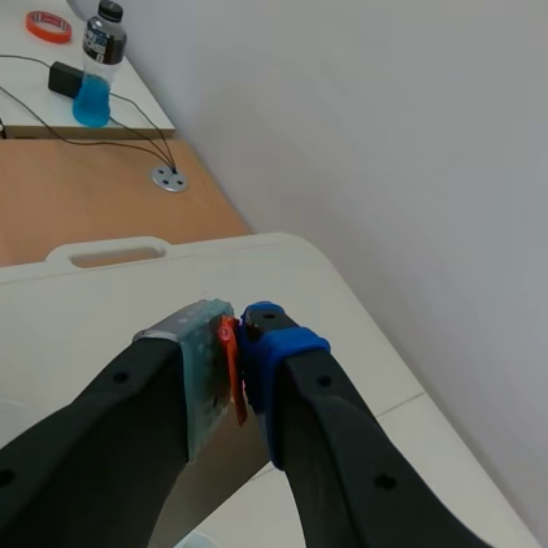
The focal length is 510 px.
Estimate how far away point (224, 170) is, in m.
1.007
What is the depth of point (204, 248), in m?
0.585
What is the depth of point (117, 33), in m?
0.839
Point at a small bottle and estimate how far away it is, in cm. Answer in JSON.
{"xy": [104, 39], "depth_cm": 83.5}
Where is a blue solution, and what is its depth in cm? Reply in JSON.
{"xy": [90, 109], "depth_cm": 93.9}
